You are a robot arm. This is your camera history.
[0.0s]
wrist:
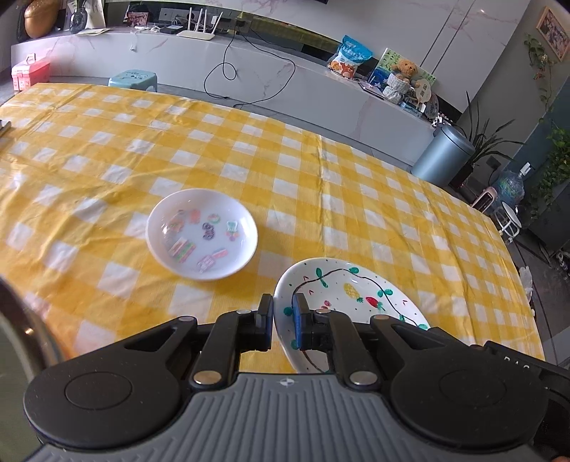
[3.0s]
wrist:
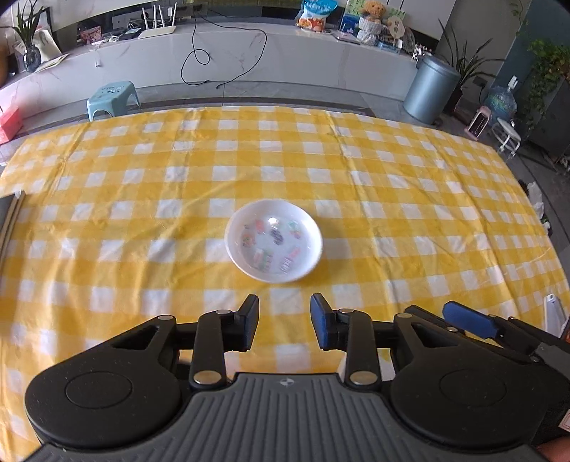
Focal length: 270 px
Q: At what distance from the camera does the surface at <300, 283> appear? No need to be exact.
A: About 26 centimetres.
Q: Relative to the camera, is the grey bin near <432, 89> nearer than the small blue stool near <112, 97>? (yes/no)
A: No.
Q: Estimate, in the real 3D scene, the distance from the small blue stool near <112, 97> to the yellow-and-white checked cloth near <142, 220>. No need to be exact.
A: About 97 centimetres.
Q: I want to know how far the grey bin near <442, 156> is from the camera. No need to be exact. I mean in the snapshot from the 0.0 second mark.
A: About 125 centimetres.
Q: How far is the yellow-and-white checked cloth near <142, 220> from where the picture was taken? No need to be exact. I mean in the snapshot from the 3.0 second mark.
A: About 27 centimetres.
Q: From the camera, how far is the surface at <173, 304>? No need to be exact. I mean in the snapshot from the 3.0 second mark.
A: About 23 centimetres.
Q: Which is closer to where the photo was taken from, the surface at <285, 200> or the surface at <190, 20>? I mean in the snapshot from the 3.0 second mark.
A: The surface at <285, 200>.
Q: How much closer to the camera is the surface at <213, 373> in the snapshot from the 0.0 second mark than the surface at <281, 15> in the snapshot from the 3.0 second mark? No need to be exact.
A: 107 centimetres.
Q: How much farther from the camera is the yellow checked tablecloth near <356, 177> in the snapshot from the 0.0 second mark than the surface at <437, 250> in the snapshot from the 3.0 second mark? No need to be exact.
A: 7 centimetres.
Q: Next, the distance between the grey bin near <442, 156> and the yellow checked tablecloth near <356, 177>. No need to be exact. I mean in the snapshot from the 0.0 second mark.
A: About 121 centimetres.
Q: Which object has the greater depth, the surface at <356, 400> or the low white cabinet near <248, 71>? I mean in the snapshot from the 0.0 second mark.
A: The low white cabinet near <248, 71>.
